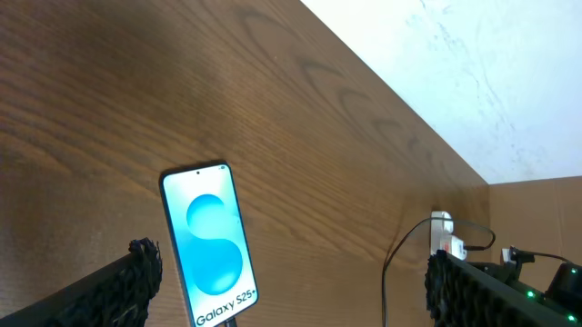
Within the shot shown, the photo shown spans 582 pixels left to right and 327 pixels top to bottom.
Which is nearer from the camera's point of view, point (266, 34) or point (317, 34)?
point (266, 34)

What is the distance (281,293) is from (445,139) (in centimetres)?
63.4

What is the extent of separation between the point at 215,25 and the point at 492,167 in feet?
2.94

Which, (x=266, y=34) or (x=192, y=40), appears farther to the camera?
(x=266, y=34)

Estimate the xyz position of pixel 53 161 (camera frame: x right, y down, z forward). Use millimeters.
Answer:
(-187, -2, 227)

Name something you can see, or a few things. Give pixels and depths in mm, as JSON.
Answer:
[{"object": "phone", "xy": [211, 244], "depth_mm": 296}, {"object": "pale wall", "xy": [473, 73], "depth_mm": 540}]

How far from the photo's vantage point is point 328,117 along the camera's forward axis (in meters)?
0.46

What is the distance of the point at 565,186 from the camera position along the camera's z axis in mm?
843

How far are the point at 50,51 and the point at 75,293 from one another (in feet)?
0.83

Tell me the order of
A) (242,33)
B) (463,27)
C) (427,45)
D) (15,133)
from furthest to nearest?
(427,45), (463,27), (242,33), (15,133)

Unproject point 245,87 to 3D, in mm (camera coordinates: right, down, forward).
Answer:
(-58, -94, 362)

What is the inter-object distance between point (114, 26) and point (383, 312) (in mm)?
538

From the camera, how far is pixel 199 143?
31.1 centimetres

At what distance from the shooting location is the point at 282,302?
0.35 metres

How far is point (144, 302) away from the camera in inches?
3.73

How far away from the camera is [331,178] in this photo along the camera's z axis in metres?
0.45

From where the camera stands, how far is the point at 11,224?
8.13 inches

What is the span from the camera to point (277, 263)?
0.36 m
